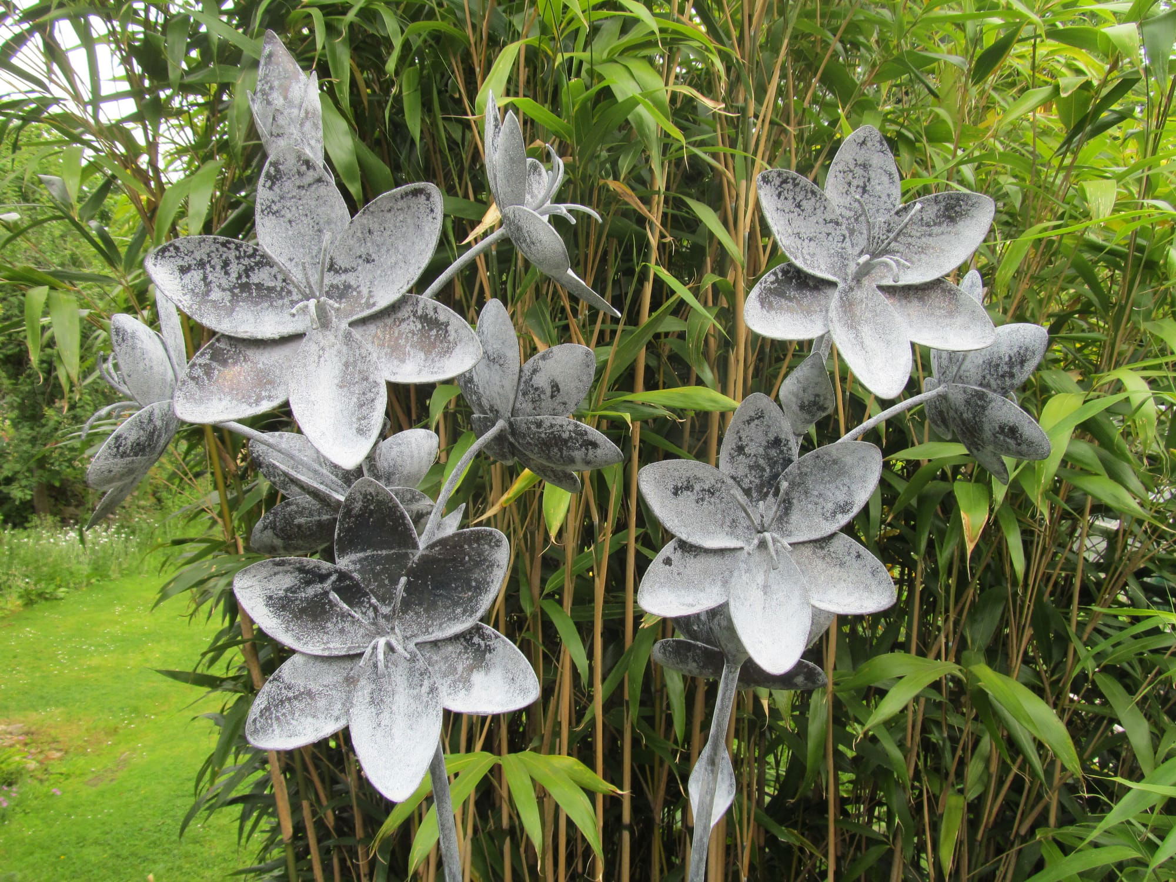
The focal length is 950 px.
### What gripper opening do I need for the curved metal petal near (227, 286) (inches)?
2.1 inches

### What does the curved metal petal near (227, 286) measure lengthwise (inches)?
3.9 inches

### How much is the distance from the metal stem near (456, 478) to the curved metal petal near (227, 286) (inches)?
6.9 inches

